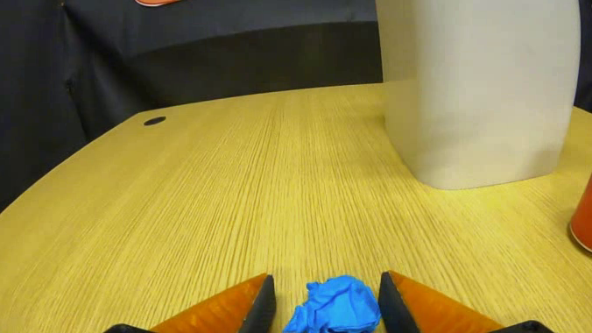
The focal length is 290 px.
From where the picture was taken, the point at column 344, row 325 is about 10.9 cm away.
The point at column 360, row 288 sits 12.9 cm from the camera.
Of the point at column 473, row 116 and the point at column 176, row 1, nearest the camera position is the point at column 473, row 116.
As the crow flies, the point at column 414, row 158 to the point at column 473, row 116 is 6.9 cm.
